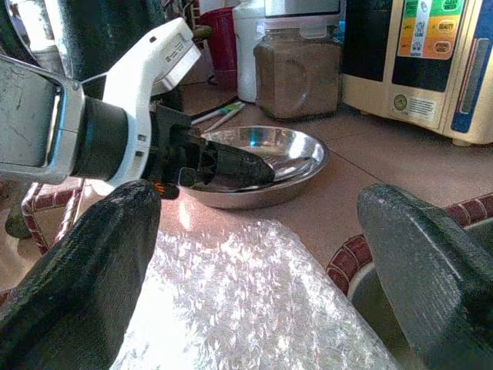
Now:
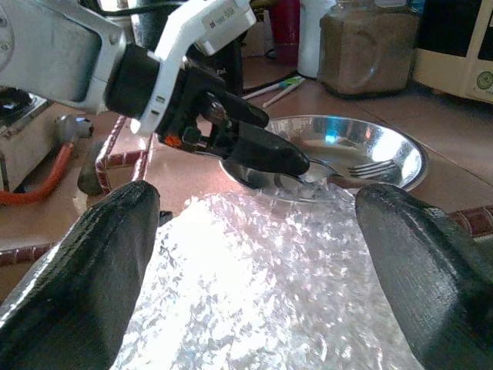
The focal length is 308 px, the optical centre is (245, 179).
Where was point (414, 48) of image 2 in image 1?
[340, 73]
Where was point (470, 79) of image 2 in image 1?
[388, 101]
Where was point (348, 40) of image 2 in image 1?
[280, 68]
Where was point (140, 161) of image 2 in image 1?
[73, 200]
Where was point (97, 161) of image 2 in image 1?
[23, 203]
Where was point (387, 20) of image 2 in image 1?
[313, 49]
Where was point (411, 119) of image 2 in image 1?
[343, 139]
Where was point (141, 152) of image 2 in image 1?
[73, 190]
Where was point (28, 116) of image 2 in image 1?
out of view
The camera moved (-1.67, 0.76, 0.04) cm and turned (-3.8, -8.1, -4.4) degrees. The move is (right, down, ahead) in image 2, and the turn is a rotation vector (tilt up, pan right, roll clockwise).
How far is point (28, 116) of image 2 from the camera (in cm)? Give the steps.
In image 1: out of view, so can't triangulate
Depth ≈ 51.0 cm
